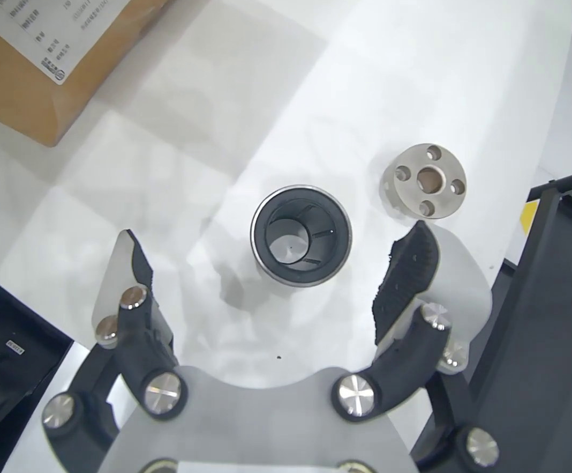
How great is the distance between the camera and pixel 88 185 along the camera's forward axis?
0.184 metres

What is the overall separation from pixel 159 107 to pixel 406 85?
0.211 metres

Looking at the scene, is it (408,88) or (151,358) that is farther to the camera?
(408,88)

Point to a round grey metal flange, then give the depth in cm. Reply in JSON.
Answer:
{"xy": [414, 192], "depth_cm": 18.3}

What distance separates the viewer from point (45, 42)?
0.129 meters

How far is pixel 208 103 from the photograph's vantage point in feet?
0.646

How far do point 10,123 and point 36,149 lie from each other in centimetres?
4.5

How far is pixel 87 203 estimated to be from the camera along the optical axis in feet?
0.600

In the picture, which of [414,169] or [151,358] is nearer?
[151,358]

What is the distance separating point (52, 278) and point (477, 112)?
37.7 cm

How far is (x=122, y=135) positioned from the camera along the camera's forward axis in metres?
0.188

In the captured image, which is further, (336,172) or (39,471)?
(39,471)

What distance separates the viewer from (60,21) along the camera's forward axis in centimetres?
12.9

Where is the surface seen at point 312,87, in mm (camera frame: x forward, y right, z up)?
(207, 21, 124)

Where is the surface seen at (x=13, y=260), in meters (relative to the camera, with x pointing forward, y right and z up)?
(0.174, -0.210, -0.020)

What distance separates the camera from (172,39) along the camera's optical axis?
0.197 meters

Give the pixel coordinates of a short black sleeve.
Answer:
(311, 266)

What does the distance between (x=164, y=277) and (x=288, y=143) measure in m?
0.140

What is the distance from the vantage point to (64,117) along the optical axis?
173mm
